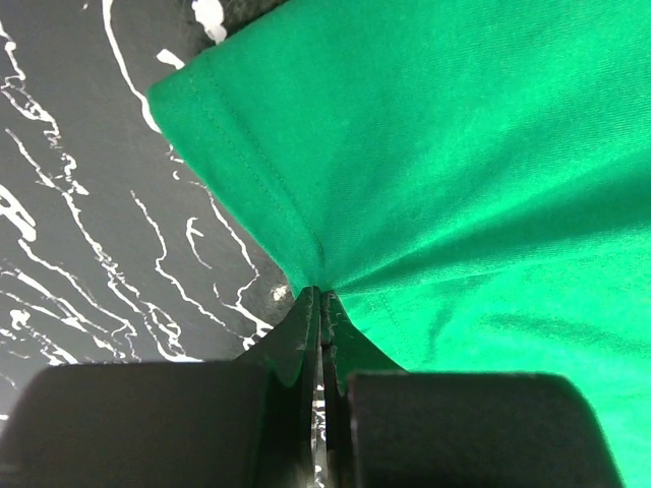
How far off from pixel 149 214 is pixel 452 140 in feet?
0.40

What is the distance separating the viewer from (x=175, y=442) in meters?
0.03

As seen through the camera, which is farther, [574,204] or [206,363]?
[574,204]

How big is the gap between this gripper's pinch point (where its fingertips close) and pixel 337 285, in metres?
0.008

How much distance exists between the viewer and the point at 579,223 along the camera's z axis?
0.425 feet

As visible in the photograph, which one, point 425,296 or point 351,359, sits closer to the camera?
point 351,359

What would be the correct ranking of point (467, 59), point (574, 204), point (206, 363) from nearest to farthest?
point (206, 363)
point (467, 59)
point (574, 204)

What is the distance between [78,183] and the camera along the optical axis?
0.16 metres

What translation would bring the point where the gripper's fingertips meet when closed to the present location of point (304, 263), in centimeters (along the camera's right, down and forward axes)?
(-0.7, -1.3, 0.1)

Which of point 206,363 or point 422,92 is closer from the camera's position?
point 206,363

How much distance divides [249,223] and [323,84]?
5.4 centimetres

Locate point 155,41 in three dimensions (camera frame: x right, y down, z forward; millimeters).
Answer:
(-52, -63, 120)

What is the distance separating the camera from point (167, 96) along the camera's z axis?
116mm

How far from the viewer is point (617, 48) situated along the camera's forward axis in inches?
3.89

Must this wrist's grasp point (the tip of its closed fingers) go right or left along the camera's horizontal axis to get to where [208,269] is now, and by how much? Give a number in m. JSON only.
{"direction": "left", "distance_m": 0.052}

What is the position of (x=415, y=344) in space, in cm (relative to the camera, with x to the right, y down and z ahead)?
(4.0, 4.4, 17.9)

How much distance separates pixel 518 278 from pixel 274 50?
117 mm

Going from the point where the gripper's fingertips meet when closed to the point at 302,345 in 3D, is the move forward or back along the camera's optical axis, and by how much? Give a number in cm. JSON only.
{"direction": "back", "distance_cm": 5.9}

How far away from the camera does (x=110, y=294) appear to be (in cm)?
20.1

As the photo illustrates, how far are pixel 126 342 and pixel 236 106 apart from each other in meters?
0.17

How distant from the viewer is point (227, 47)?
11.0 centimetres

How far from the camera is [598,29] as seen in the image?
0.318 ft

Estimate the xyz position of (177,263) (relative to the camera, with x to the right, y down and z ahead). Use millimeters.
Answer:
(-68, 7, 180)

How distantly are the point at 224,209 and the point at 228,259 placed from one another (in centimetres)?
2.7

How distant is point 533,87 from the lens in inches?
4.24

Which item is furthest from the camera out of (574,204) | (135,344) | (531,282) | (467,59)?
(135,344)
